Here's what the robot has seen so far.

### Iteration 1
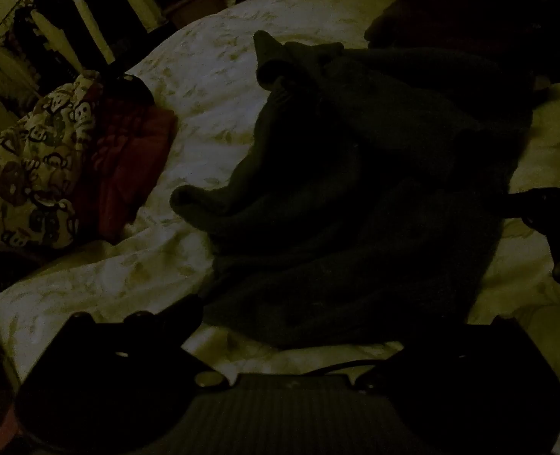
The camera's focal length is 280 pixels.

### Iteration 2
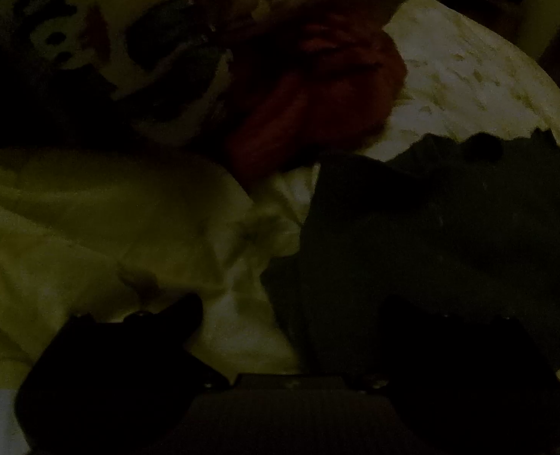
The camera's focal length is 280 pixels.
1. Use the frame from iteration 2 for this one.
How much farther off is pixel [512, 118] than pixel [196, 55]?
That's about 20.4 cm.
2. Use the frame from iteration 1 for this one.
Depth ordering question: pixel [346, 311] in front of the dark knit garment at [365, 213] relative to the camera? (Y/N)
Y
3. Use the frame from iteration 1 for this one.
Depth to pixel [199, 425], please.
Its depth is about 4.6 cm.
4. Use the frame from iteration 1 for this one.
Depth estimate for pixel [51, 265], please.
Roughly 33.1 cm from the viewpoint.
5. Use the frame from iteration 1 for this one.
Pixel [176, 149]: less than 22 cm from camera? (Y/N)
N
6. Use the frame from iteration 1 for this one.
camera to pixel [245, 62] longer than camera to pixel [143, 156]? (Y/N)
Y
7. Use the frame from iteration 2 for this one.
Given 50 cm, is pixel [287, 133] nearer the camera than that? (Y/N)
Y
